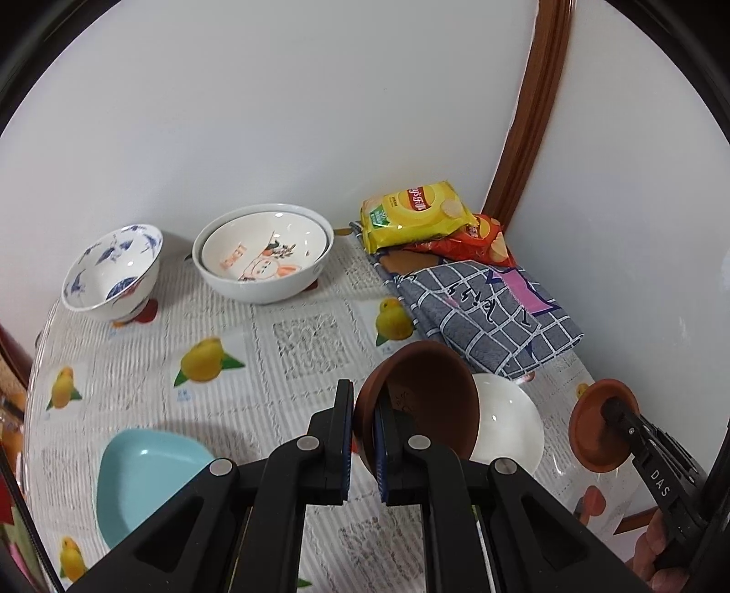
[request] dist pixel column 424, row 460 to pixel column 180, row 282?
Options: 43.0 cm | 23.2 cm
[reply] 43.0 cm
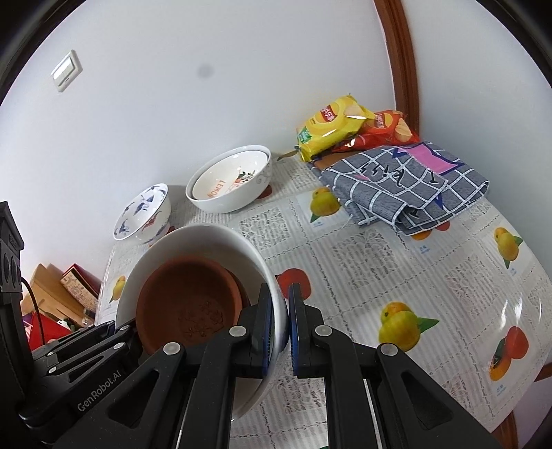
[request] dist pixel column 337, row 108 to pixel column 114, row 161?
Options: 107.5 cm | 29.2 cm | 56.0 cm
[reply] 56.0 cm
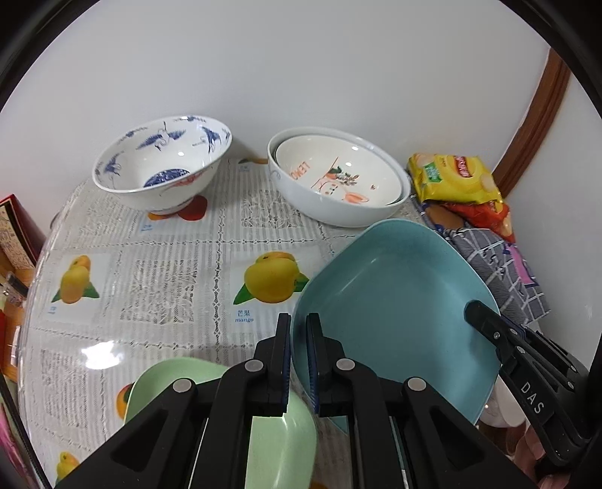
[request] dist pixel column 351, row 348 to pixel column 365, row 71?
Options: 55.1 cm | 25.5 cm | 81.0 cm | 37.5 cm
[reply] 37.5 cm
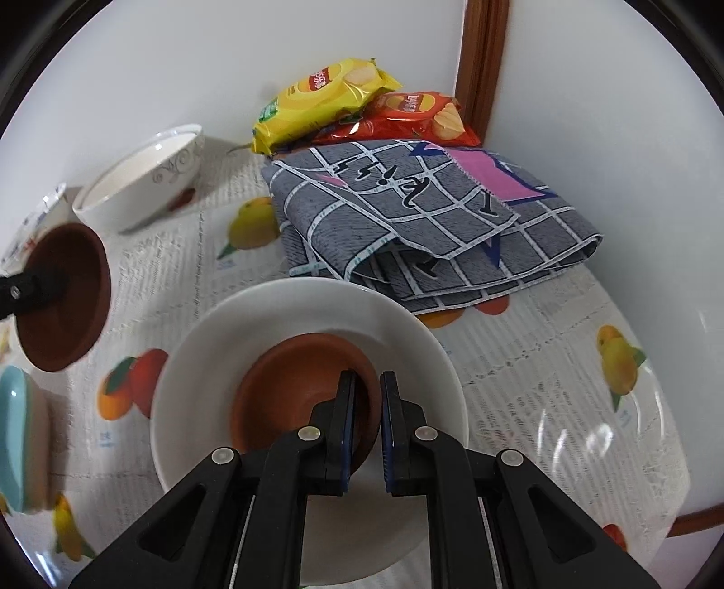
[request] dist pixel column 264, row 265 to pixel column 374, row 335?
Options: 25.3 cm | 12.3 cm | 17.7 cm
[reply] 12.3 cm
